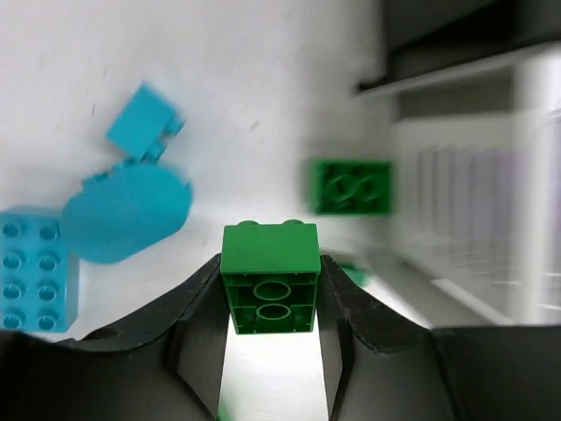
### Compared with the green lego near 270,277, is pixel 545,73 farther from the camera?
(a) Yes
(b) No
(b) No

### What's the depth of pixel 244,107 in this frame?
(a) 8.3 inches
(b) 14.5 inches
(a) 8.3 inches

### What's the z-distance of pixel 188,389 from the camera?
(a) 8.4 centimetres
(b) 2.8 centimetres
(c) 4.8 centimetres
(a) 8.4 centimetres

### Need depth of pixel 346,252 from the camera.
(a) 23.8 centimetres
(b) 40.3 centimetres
(a) 23.8 centimetres

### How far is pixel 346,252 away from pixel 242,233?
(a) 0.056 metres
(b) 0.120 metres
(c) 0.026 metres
(b) 0.120 metres

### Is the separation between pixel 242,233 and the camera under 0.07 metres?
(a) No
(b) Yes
(a) No

